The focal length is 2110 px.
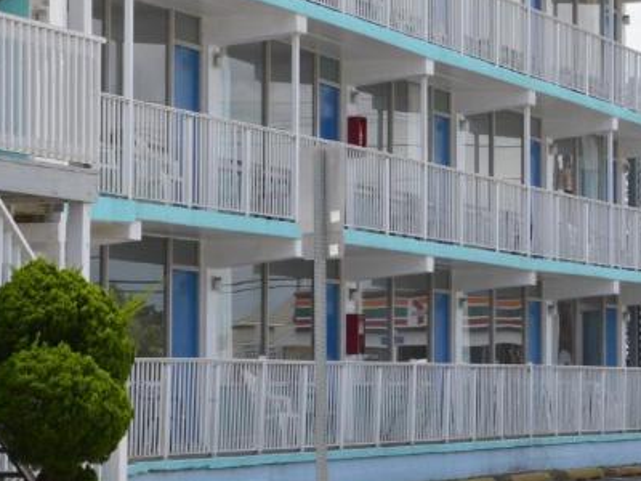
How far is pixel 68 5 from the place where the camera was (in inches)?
718

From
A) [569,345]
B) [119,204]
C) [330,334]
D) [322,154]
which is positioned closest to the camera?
[322,154]

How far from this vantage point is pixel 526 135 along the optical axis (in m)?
32.6

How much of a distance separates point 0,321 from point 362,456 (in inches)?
485

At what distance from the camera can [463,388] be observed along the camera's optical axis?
2991 centimetres

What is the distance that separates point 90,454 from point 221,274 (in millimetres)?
11076

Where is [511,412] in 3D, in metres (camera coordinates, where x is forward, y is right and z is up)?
(31.57, 2.87, -2.58)

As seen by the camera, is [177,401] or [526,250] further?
[526,250]

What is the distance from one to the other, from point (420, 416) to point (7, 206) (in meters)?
12.0

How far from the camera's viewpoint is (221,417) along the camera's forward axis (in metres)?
23.5

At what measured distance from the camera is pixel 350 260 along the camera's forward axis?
28826mm

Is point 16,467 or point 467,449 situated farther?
point 467,449

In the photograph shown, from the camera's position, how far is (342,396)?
86.9 feet

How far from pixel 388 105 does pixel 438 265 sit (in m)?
2.58

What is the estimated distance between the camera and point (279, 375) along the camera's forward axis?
25.0 metres

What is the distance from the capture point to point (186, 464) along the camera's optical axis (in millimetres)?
22810

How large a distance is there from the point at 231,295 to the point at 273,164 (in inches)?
83.2

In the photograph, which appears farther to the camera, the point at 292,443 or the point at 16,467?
the point at 292,443

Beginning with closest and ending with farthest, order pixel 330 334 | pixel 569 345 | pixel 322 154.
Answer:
pixel 322 154
pixel 330 334
pixel 569 345

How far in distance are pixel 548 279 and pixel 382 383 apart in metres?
8.87

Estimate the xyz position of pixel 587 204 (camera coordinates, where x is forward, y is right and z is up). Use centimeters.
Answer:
(3474, 442, 59)

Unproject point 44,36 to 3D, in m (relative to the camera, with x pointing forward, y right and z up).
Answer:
(17.04, -2.22, 1.64)

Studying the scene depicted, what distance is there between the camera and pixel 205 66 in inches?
1017
